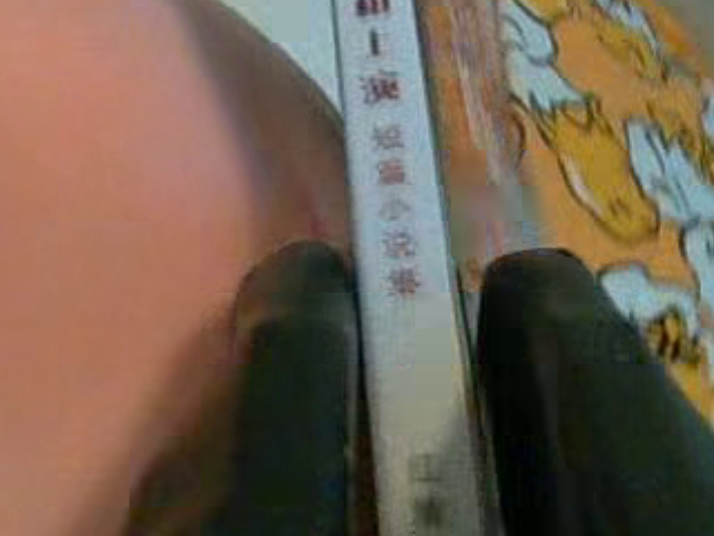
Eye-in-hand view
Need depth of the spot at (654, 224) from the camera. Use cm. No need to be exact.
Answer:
It's roughly 72 centimetres from the lens.
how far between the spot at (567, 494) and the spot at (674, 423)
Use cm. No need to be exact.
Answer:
Best guess: 1 centimetre.
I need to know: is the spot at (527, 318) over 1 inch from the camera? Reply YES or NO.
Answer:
YES
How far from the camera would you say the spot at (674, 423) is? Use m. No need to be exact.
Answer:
0.07 metres.
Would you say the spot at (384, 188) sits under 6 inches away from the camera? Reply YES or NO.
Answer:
YES
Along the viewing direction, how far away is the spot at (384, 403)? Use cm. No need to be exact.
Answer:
8 centimetres, roughly.
